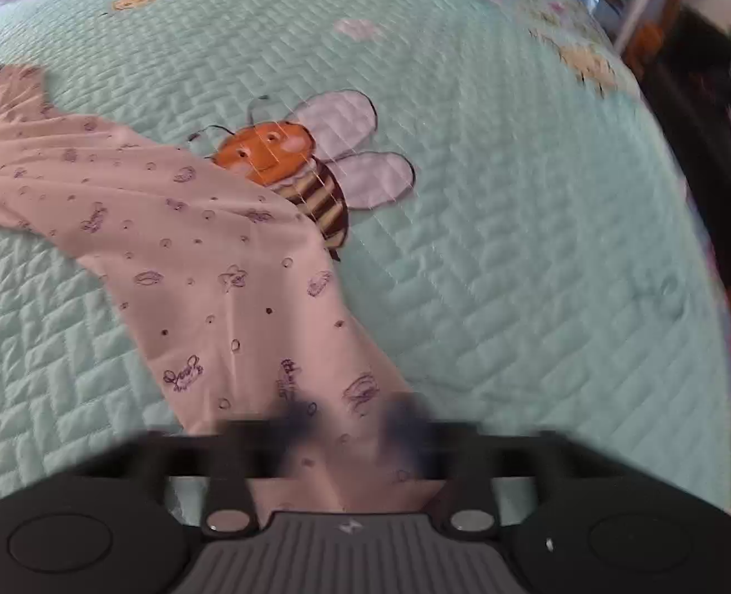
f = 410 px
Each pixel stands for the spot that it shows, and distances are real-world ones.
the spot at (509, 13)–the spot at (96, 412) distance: 0.574 metres
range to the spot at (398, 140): 0.255 metres
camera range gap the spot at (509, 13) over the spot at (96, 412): 0.252 metres
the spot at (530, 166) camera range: 0.258 metres
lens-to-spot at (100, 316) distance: 0.181 metres
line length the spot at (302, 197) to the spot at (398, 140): 0.080 metres
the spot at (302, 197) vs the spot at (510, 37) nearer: The spot at (302, 197)
